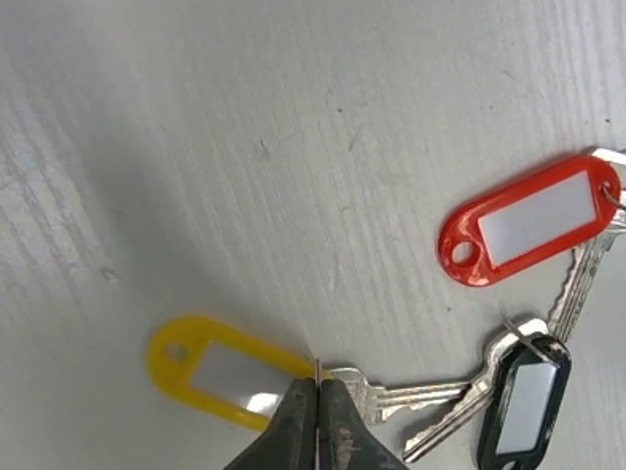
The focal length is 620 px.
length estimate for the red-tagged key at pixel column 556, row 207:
5 centimetres
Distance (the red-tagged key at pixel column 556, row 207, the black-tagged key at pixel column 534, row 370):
5 centimetres
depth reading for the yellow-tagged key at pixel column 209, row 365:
15 centimetres
